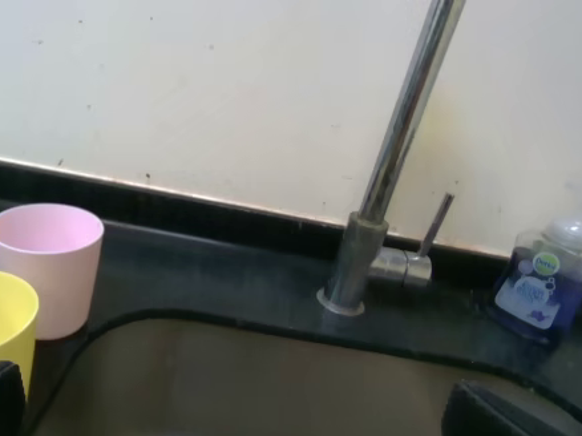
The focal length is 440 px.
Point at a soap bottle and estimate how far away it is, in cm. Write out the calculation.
Pixel: (556, 270)
Edges: (522, 333), (581, 214)
Apparent size = √((581 − 522)² + (333 − 214)²) = 133 px
True size ≈ 13.4 cm
Distance = focal length × true size ÷ apparent size = 440 × 13.4 ÷ 133 = 44.3 cm
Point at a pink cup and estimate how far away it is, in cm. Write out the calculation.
Pixel: (44, 234)
Edges: (45, 204), (45, 338)
Apparent size = 338 − 204 = 134 px
True size ≈ 10.1 cm
Distance = focal length × true size ÷ apparent size = 440 × 10.1 ÷ 134 = 33.2 cm
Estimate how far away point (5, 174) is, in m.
0.49
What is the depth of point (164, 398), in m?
0.41
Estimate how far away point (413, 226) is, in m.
0.52
